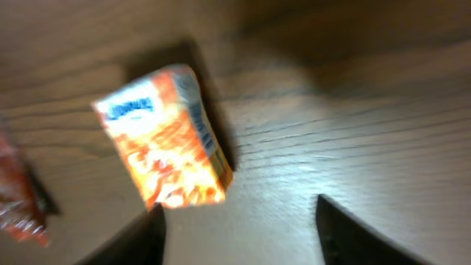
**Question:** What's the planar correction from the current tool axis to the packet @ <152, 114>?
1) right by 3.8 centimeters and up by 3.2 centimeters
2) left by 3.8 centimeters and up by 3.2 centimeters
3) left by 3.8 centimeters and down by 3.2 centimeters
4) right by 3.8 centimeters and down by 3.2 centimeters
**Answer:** 2)

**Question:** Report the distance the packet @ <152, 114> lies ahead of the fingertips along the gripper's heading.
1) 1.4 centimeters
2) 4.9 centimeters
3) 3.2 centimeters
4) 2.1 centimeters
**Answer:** 3)

